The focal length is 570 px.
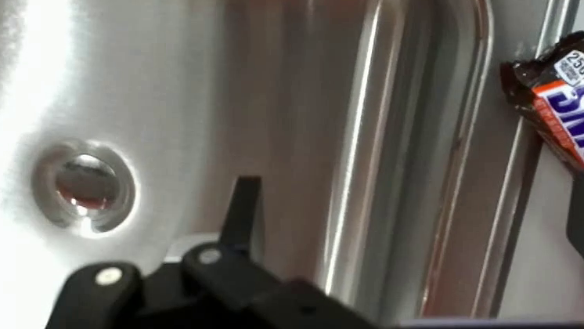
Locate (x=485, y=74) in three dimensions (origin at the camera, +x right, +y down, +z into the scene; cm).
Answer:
(8.2, -3.8, 23.8)

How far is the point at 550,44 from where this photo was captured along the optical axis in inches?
9.11

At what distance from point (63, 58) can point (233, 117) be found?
0.111 m

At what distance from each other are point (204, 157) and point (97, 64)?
0.088 m

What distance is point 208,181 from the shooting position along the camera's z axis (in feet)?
1.231

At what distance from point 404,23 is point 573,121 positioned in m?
0.118

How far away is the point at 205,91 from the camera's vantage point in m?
0.360

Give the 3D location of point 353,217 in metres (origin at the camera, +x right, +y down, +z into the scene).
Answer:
(0.038, 0.032, 0.352)

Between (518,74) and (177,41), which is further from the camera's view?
(177,41)

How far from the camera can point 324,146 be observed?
0.354m

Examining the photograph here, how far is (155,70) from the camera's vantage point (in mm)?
359

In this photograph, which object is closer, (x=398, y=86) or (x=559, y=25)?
(x=559, y=25)

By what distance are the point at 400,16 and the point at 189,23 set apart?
0.420 ft

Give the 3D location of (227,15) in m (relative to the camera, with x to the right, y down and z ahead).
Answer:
(-0.039, -0.090, 0.345)

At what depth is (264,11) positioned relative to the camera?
0.341m

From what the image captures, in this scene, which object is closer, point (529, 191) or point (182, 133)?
point (529, 191)

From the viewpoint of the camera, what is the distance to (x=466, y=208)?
25.5 centimetres

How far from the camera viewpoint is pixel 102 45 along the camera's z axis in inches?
13.99

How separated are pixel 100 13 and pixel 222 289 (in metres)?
0.288

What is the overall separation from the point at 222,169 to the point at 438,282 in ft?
0.530

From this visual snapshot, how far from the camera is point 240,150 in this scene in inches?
14.43
